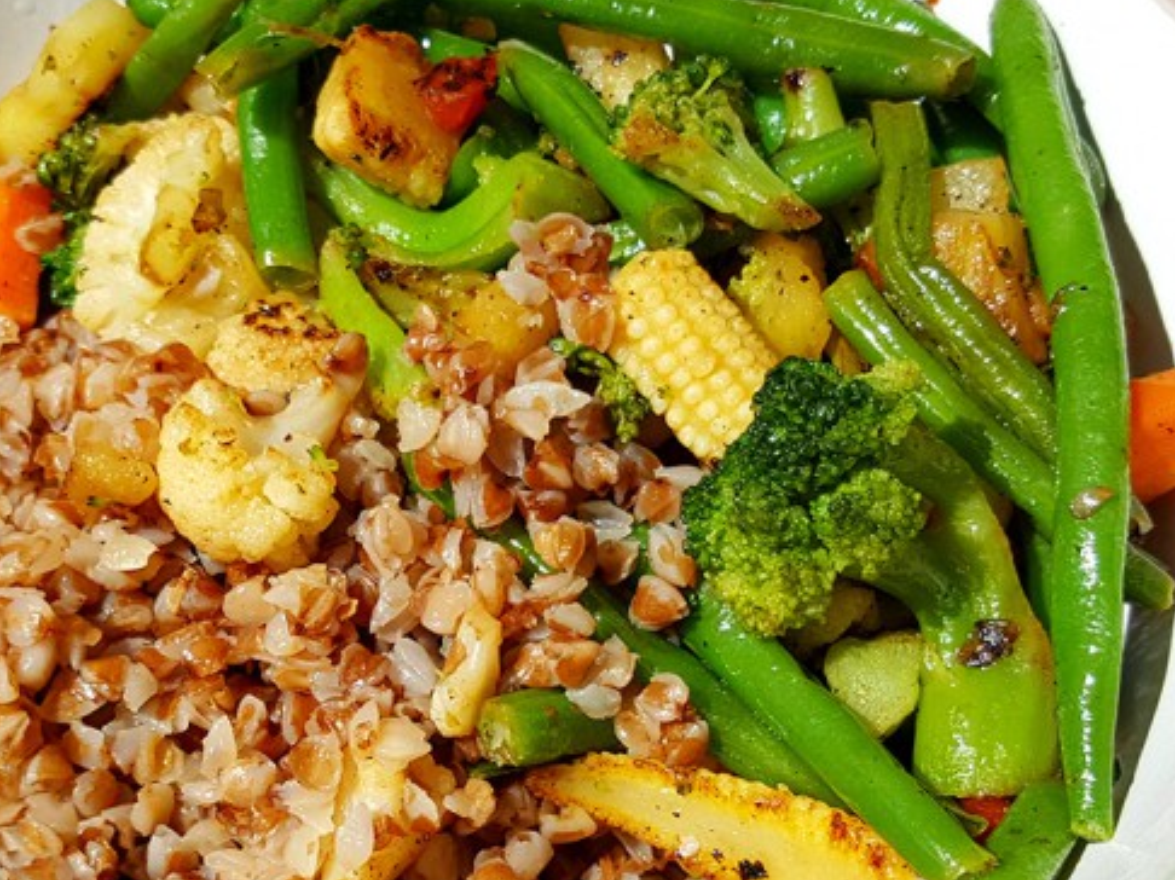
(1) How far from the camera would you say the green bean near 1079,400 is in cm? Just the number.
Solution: 20.4
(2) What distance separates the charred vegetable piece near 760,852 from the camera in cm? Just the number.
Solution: 19.9
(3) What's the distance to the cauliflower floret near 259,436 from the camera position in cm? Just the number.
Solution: 21.2
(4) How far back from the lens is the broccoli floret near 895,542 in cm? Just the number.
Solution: 19.6
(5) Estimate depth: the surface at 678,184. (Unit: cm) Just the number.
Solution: 21.5
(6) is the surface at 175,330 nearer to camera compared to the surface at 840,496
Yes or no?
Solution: No
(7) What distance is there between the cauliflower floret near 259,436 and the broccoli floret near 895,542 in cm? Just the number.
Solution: 5.8
